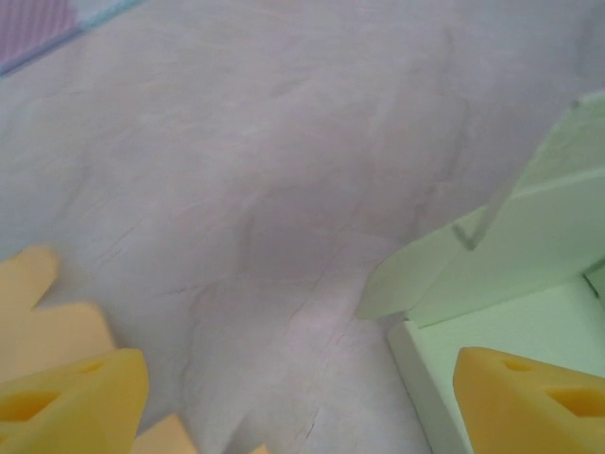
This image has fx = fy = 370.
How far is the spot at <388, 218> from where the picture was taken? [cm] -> Its depth is about 26.7 cm.
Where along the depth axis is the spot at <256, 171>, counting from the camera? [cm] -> Its depth is about 28.2 cm.
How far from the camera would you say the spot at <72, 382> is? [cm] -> I'd estimate 7.2 cm.
